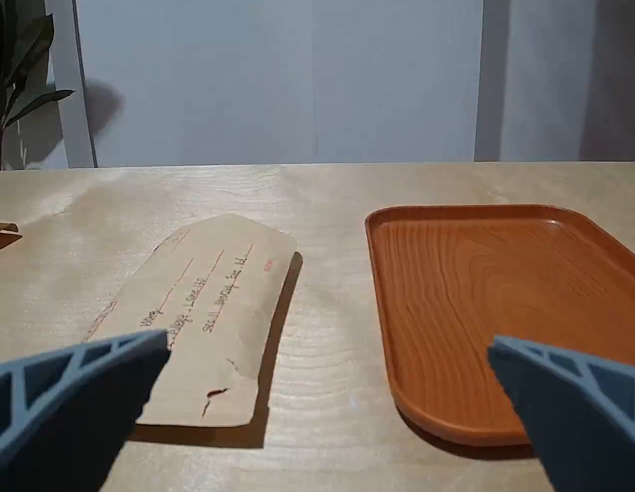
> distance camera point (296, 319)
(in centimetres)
27 cm
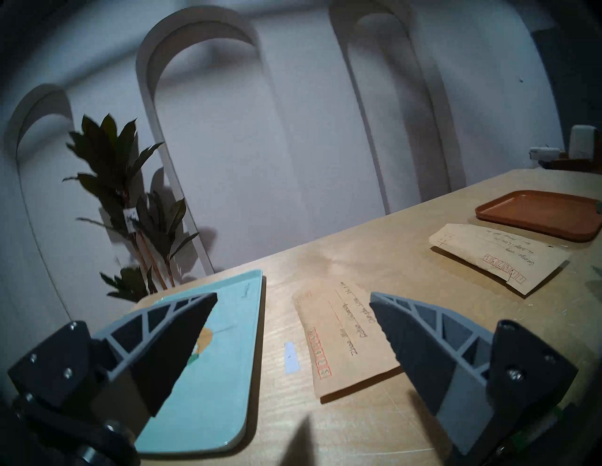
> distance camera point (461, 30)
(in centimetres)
150 cm
